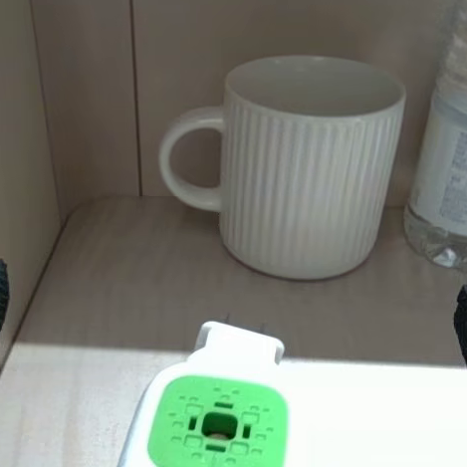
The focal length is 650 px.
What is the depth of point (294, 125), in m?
0.311
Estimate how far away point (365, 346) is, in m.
0.317
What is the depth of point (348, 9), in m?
0.364
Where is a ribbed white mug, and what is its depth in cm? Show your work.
Pixel: (306, 166)
Endpoints: (163, 136), (388, 185)
Apparent size = sqrt((388 - 163)^2 + (185 - 136)^2) = 230 px
True size ≈ 12.3 cm
Distance = focal length * true size / apparent size = 650 * 12.3 / 230 = 34.8 cm
